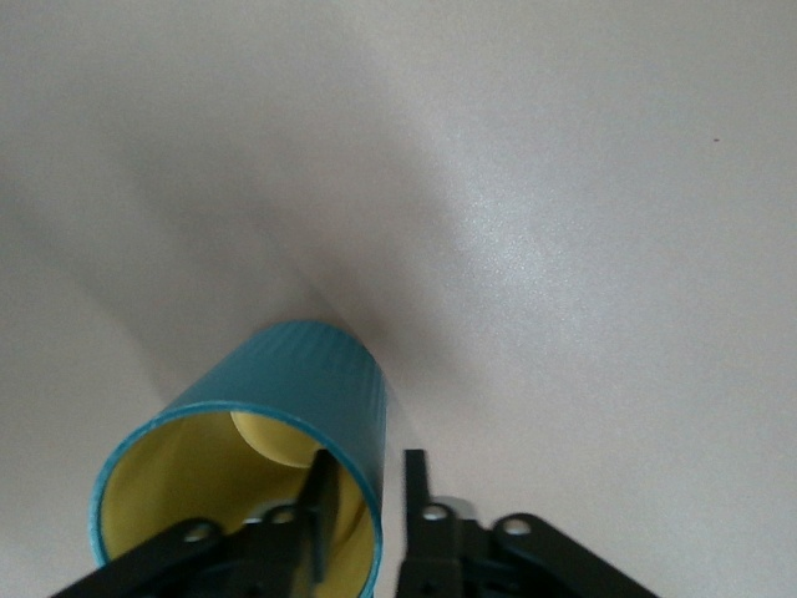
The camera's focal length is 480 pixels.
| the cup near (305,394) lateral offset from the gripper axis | left by 17 millimetres |
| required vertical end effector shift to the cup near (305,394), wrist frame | up by 35 millimetres |
